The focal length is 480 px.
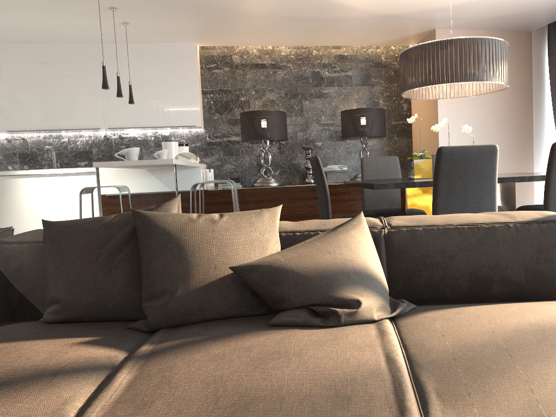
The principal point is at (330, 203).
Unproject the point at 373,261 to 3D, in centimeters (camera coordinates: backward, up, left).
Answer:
(-148, -18, -13)

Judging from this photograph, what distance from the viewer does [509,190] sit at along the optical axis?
3702mm

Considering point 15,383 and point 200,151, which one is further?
point 200,151

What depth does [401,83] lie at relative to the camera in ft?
11.9

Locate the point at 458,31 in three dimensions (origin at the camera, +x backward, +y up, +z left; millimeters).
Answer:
(-5844, 2104, -1568)

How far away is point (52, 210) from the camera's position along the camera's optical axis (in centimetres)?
545

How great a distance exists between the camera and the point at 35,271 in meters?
1.65

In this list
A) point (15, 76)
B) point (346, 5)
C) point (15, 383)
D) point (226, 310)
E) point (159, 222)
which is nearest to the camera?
point (15, 383)

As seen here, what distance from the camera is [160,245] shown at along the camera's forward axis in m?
1.44

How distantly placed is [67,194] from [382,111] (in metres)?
3.91

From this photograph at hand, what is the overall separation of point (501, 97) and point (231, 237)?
5380 mm

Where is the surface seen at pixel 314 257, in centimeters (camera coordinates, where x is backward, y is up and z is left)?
(-140, -16, 5)

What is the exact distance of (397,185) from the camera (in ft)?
10.1

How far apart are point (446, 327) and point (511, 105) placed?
5.46 m

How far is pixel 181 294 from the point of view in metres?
1.37

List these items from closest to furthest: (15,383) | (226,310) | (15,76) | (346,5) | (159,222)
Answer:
(15,383) → (226,310) → (159,222) → (346,5) → (15,76)

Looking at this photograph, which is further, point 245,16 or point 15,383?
point 245,16

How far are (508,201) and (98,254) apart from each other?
3058 millimetres

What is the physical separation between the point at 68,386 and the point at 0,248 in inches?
35.2

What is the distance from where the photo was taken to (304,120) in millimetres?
6547

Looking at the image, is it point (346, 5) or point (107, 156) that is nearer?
point (346, 5)

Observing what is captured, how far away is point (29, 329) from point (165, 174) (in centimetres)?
444

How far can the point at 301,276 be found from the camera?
53.0 inches
